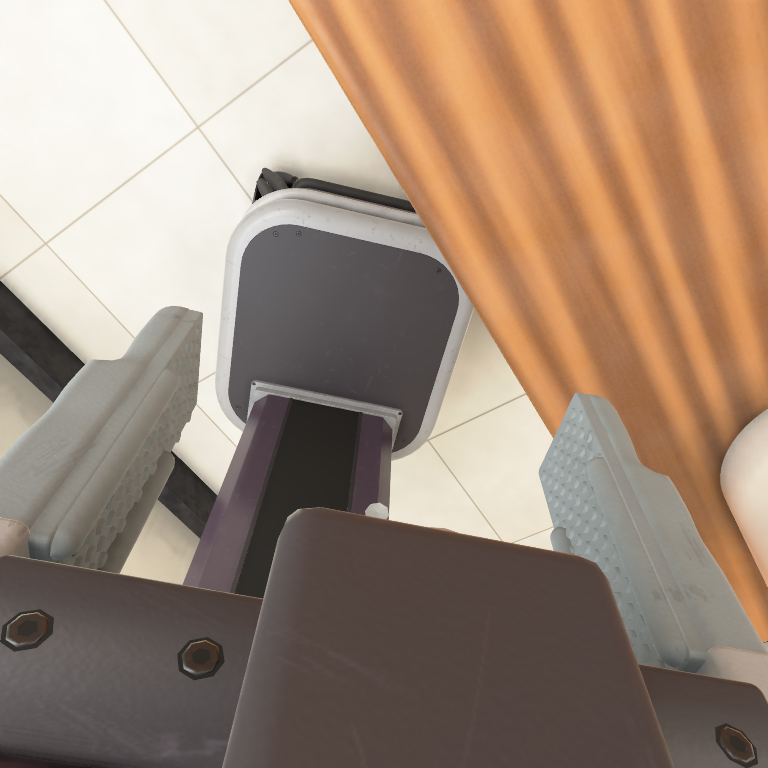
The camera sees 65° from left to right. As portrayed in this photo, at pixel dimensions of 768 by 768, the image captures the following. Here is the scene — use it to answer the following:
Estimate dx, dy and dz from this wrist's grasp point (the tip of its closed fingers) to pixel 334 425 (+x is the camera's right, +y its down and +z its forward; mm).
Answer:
(-82, 65, 839)

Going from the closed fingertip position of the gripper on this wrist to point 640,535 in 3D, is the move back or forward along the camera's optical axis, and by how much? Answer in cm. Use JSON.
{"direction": "back", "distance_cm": 4.6}

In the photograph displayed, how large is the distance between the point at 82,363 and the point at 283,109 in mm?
709

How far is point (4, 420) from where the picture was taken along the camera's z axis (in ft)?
3.99

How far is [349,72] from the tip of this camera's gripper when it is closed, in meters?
0.26

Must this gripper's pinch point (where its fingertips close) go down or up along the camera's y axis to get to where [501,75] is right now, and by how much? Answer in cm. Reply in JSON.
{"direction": "up", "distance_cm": 17.9}

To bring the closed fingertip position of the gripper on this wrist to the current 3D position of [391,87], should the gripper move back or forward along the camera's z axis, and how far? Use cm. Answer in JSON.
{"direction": "forward", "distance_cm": 18.9}

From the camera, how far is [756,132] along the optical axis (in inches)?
13.89

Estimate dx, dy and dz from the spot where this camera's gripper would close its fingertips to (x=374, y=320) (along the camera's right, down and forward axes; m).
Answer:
(-0.015, -0.106, 0.815)

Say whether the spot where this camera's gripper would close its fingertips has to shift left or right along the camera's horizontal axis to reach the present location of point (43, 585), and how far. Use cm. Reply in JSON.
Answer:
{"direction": "left", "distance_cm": 3.7}

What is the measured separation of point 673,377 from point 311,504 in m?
0.53

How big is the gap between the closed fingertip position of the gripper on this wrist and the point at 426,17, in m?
0.27

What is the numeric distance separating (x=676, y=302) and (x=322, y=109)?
2.664 feet

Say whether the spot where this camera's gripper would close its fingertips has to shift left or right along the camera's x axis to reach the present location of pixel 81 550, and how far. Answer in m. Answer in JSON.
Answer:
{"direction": "left", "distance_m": 0.047}

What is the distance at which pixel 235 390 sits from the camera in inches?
41.47

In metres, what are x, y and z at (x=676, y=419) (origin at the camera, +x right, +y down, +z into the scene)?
(0.223, 0.027, 0.461)

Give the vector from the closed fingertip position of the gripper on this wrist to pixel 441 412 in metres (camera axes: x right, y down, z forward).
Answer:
(0.130, 0.061, 1.201)

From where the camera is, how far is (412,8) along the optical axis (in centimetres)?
32.7

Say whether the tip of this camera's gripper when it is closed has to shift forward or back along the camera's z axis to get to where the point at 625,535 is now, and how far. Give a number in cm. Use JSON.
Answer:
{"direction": "back", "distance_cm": 4.5}

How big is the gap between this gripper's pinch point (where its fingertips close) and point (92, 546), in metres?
0.08
